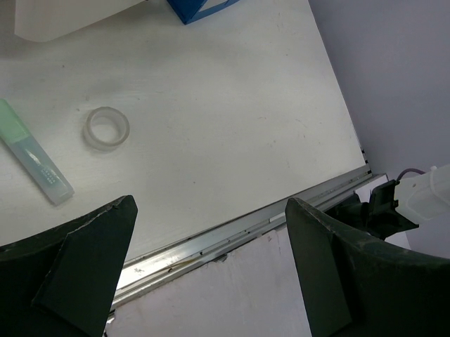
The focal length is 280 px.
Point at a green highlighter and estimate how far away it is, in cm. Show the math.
Pixel: (35, 161)
Edges: (19, 160), (39, 145)
Size in the image = √((39 - 19)² + (160 - 145)²) = 25 px
Real size ≈ 2.4 cm
Distance from the camera = focal length × real size / size in the image = 280 × 2.4 / 25 = 26.9 cm
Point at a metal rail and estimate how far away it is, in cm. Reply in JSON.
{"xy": [232, 235], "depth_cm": 42.4}
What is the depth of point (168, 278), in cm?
34.7
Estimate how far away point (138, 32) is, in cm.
40.3
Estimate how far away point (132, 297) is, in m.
0.317
